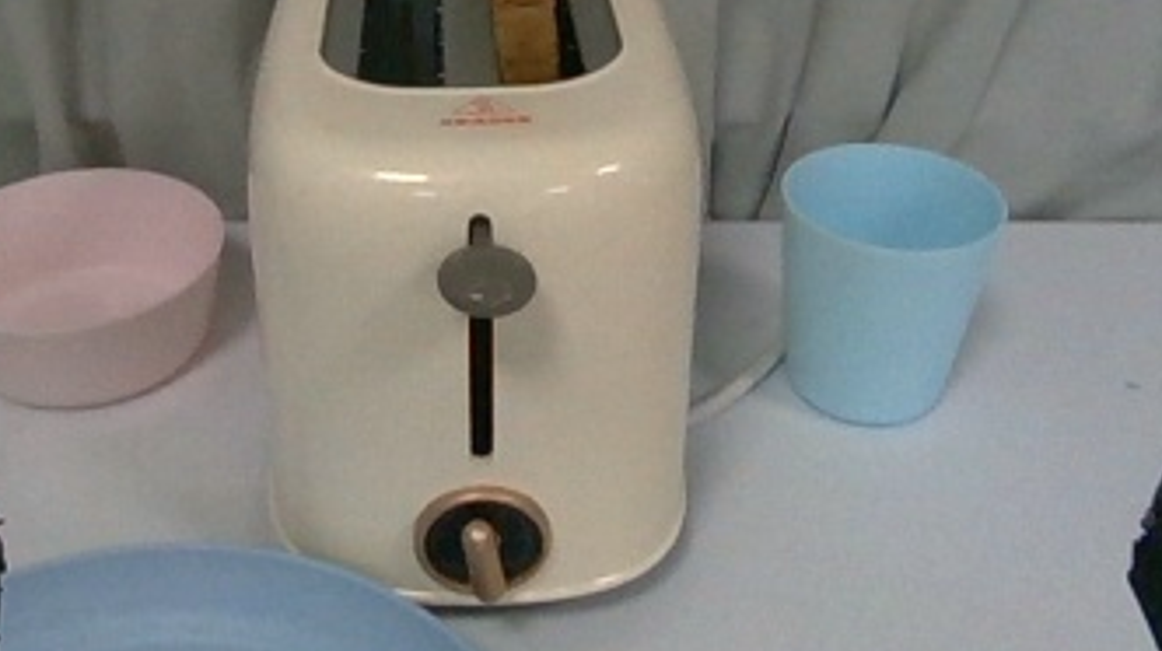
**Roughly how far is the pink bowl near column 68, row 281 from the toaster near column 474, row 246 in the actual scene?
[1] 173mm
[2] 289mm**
[2] 289mm

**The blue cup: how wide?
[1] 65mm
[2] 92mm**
[1] 65mm

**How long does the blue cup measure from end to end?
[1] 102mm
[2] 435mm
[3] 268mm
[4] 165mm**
[1] 102mm

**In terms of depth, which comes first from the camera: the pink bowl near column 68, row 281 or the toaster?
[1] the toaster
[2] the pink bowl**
[1] the toaster

